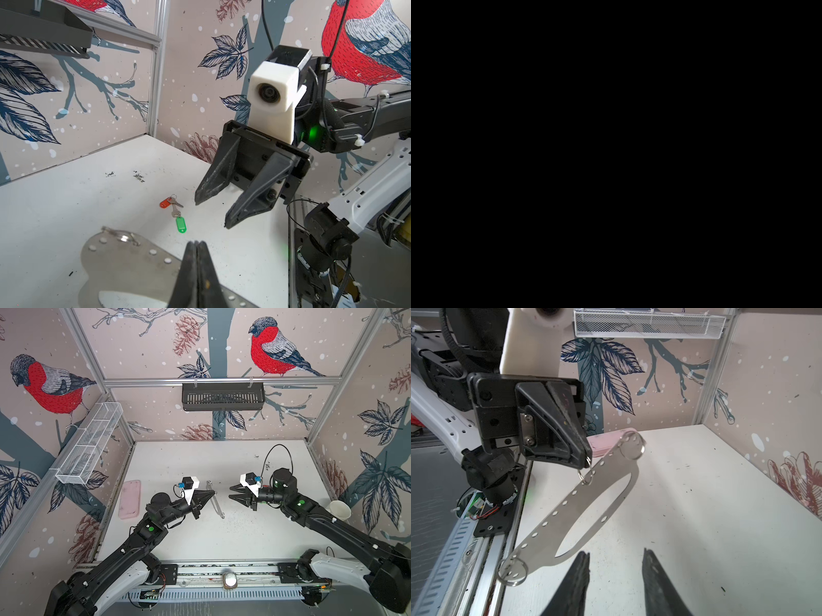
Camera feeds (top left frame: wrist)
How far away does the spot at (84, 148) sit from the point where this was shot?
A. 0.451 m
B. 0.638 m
B. 0.638 m
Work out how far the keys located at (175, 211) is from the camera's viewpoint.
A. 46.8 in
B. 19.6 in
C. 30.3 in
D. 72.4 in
B. 19.6 in
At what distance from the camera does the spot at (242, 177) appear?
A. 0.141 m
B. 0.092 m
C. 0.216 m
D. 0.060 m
C. 0.216 m
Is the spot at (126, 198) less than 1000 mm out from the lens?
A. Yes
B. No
A. Yes
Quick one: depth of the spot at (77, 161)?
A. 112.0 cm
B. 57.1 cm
B. 57.1 cm
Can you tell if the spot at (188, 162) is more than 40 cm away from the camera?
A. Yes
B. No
A. Yes
